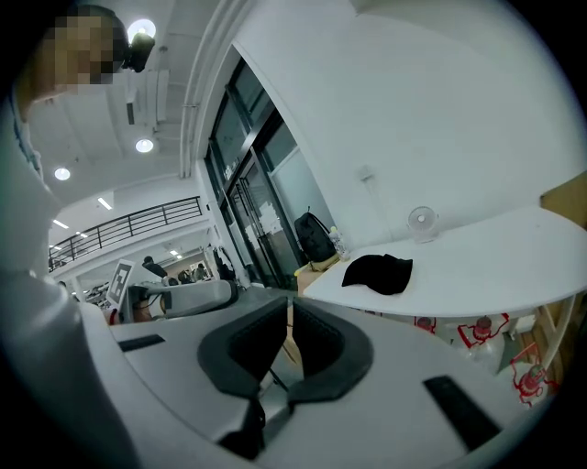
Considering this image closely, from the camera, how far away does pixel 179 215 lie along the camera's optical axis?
153.63 inches

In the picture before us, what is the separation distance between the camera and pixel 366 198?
899 millimetres

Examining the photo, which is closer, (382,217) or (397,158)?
(397,158)

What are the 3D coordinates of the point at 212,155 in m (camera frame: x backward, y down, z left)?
(-3.489, -2.253, 2.305)

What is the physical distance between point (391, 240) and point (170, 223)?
17.912 feet

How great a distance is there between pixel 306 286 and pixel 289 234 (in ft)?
3.549

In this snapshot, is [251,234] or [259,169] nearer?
[259,169]

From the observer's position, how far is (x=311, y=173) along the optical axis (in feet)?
5.113

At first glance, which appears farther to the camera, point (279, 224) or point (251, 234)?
point (251, 234)

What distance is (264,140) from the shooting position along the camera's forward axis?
195.6 centimetres

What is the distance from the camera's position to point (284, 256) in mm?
2422

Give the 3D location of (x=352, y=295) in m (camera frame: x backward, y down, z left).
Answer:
(-0.490, 0.254, -0.246)

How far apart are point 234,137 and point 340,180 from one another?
2888 millimetres

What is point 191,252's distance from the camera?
4.221 metres

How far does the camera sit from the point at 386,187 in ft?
2.555

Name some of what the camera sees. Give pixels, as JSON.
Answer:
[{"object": "counter", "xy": [495, 256]}]

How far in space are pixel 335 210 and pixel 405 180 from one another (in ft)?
1.824

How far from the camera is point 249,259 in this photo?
344.1 cm
